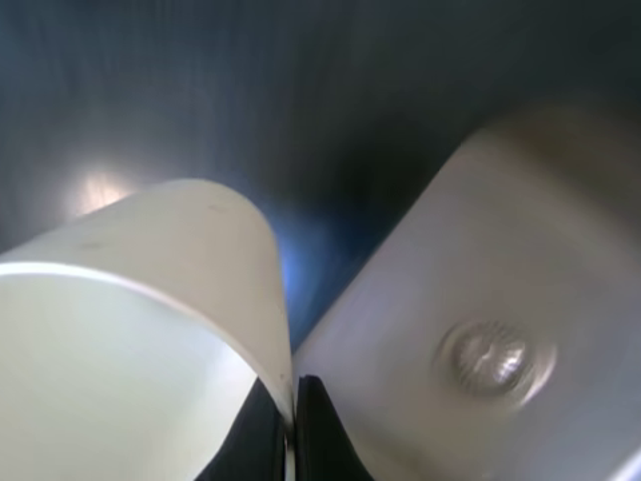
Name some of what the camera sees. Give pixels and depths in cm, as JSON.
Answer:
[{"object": "ninth cup", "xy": [63, 361], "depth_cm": 12.8}]

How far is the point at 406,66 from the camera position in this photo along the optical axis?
205mm

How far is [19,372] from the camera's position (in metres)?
0.12

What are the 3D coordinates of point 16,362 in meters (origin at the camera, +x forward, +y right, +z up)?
(0.116, -0.086, -0.034)

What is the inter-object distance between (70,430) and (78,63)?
0.588 ft

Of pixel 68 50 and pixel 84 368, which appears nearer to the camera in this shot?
pixel 84 368

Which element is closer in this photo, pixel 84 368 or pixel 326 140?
pixel 84 368

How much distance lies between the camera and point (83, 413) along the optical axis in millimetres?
126

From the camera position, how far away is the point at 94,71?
0.700ft

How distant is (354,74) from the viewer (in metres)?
0.21

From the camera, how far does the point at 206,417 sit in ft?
0.48

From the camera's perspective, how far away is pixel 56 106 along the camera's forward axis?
22.0cm

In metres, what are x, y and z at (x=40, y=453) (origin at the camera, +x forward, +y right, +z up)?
(0.111, -0.076, -0.058)

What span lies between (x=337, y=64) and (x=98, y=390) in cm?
16.9

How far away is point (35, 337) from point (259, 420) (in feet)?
0.29

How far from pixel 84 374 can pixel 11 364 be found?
23 millimetres

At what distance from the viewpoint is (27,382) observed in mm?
118
